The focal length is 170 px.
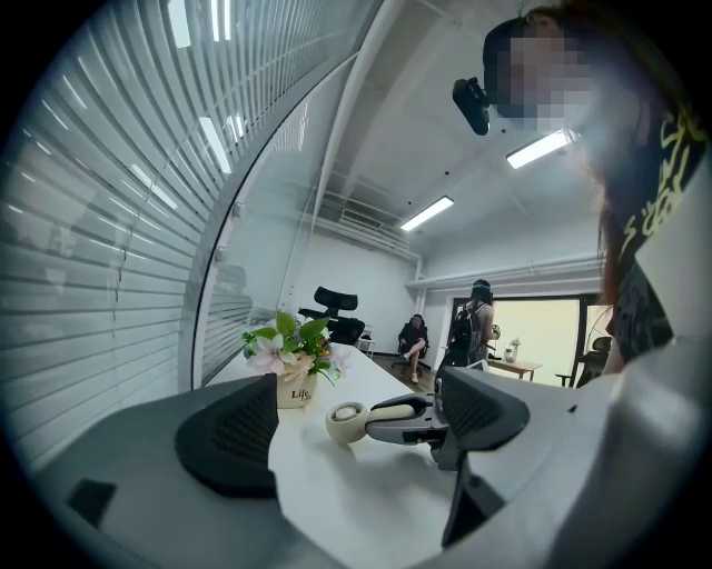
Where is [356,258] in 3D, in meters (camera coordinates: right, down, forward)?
(-0.040, -0.692, 4.127)

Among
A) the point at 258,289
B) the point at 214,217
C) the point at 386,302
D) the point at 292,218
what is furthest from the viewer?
the point at 386,302

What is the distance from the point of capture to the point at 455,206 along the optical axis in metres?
2.799

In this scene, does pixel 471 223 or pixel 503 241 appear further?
pixel 471 223

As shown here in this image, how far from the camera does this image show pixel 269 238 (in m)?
0.632

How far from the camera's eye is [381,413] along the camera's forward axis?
22.2 centimetres

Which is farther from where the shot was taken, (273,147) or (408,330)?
(408,330)

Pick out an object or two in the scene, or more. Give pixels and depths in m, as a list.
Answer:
- fan (348, 422): 0.203 m

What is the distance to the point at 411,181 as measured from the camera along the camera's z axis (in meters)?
2.654

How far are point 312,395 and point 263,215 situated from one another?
0.533 meters

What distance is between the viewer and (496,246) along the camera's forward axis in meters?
2.550

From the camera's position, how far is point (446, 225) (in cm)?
340.3

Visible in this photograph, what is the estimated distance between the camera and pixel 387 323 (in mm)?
4240

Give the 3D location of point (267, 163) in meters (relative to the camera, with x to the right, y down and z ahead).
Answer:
(-0.240, -0.325, 0.354)

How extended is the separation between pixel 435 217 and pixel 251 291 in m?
3.780

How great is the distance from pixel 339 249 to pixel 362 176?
1755 millimetres

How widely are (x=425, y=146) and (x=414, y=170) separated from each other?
0.511 metres

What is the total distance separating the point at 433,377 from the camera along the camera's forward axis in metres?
3.074
